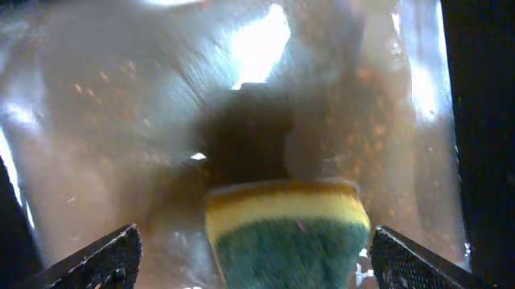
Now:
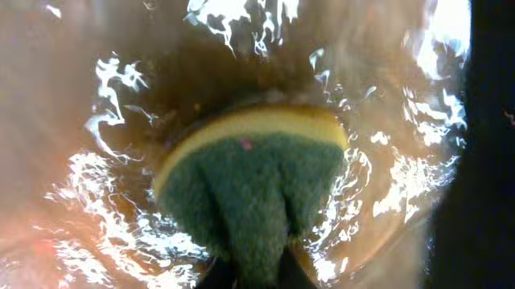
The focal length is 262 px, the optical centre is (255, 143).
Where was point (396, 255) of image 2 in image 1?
out of view
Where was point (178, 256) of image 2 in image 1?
out of view
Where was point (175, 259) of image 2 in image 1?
out of view
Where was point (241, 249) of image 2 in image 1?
on the gripper
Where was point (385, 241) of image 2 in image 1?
out of view
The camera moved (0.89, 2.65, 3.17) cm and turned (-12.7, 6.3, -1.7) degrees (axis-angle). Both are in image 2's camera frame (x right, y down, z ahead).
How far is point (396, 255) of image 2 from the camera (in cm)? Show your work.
In image 1: out of view, so can't triangulate
Estimated depth ≈ 11.3 cm
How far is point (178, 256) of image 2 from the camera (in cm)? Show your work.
In image 1: out of view, so can't triangulate
Estimated depth ≈ 10.1 cm
